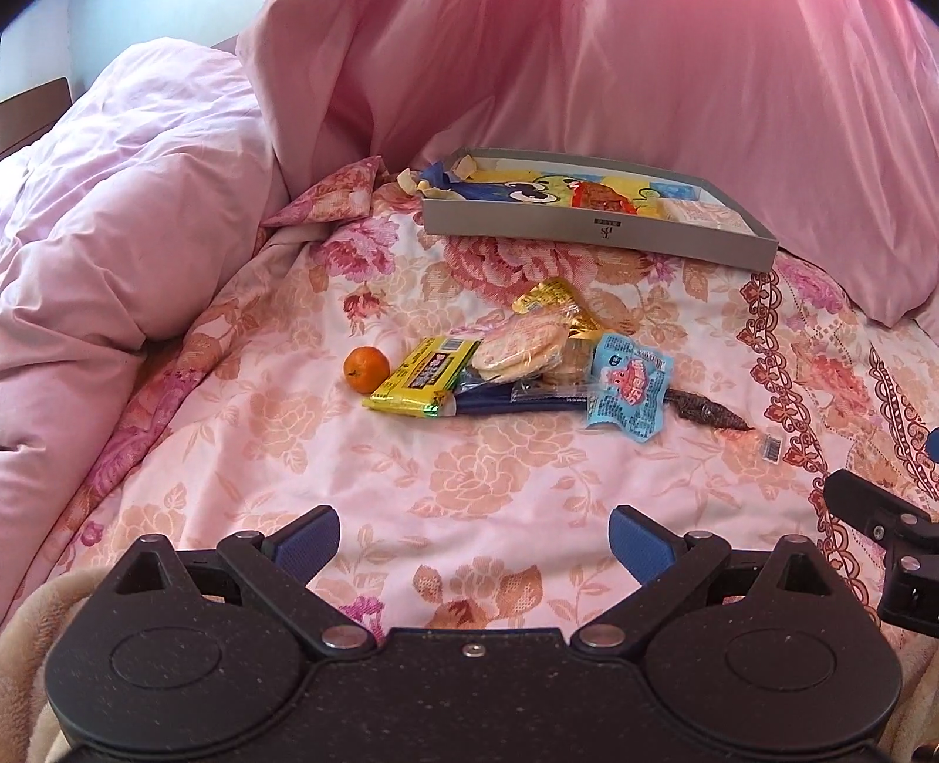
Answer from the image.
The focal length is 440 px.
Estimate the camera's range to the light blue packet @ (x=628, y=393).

Depth: 0.311 m.

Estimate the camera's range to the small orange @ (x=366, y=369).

Depth: 0.317 m.

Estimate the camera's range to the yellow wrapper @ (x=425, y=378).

Depth: 0.316 m.

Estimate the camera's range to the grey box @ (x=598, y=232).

Depth: 0.357 m.

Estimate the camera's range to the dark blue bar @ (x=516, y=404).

Depth: 0.318 m.

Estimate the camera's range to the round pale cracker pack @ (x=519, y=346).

Depth: 0.304 m.

